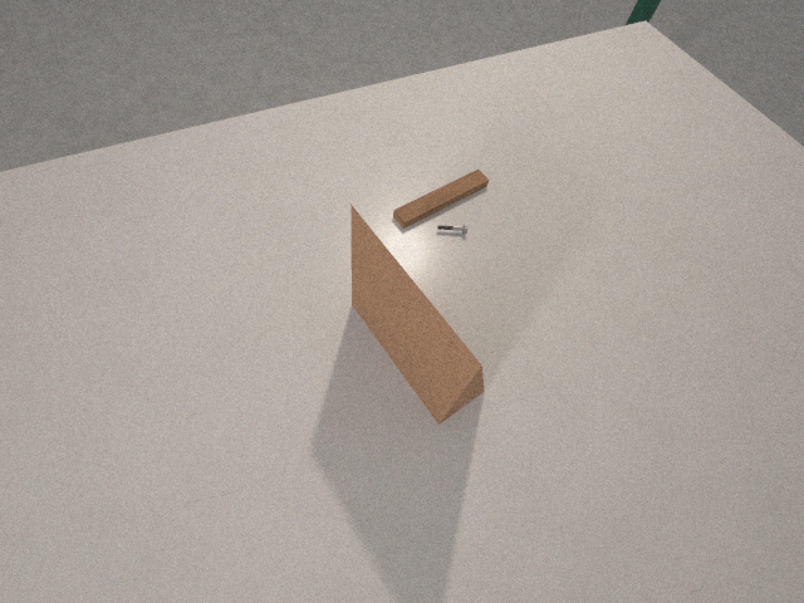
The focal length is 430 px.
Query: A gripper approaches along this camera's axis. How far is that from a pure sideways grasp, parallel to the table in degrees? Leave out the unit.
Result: 60
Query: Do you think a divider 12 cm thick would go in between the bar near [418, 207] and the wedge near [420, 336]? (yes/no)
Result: no
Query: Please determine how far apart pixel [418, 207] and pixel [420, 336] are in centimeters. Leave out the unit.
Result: 22
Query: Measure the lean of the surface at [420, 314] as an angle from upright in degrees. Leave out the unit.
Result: 0
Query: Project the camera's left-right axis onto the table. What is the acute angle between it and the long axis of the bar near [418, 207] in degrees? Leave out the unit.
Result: 36
